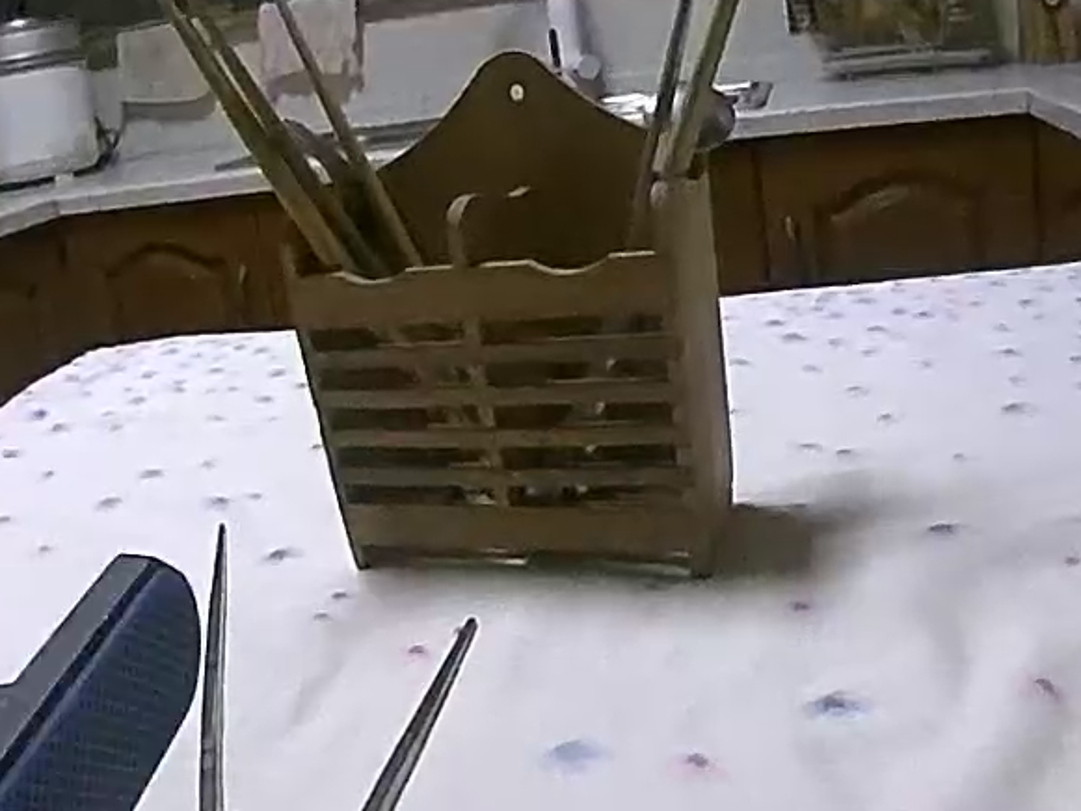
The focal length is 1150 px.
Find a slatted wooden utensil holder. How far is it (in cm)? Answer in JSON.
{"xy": [505, 404], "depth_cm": 39.2}
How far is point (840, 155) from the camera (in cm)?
144.5
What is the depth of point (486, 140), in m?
0.440
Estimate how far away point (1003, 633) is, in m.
0.319
